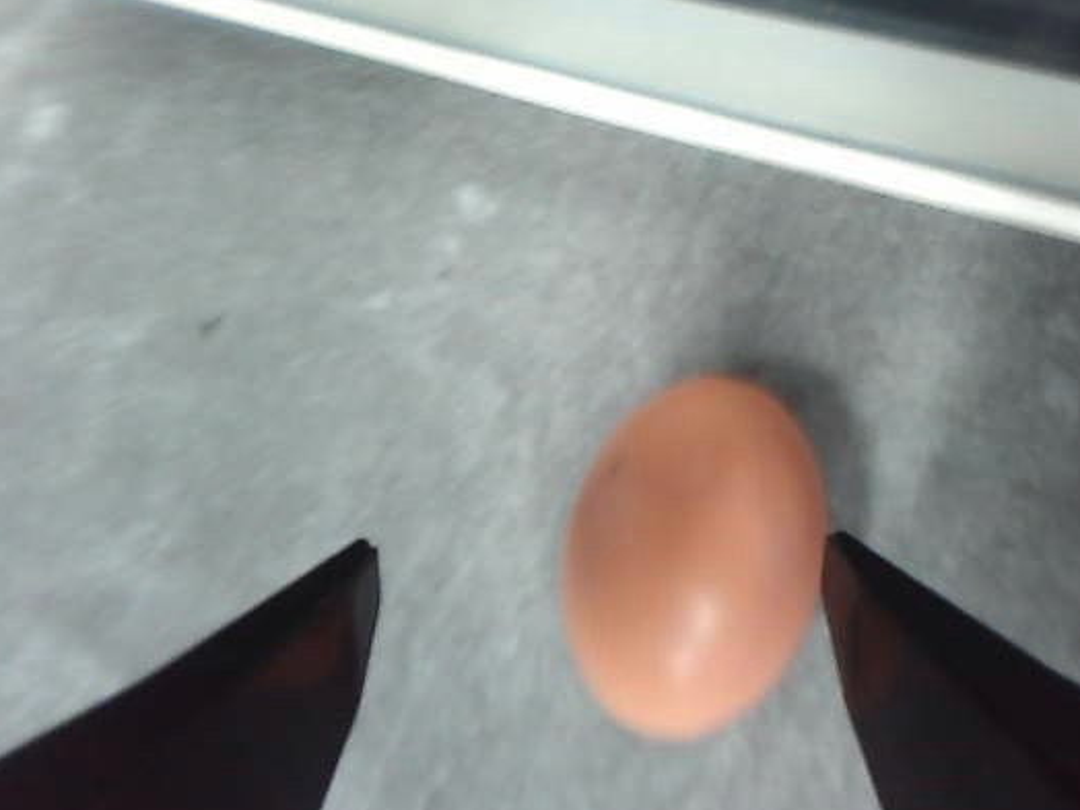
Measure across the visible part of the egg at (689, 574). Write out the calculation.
True size: about 5.8 cm
Endpoints: (670, 736), (713, 376)
Size in the image = sqrt((713 - 670)^2 + (736 - 376)^2) = 363 px
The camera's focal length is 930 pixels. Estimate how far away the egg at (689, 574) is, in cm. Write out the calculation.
Depth = focal length * true size / size in the image = 930 * 5.8 / 363 = 14.9 cm
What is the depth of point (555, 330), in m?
0.20
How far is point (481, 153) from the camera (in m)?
0.21
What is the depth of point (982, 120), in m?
0.13
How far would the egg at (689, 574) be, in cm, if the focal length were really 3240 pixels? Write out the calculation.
Depth = focal length * true size / size in the image = 3240 * 5.8 / 363 = 51.8 cm
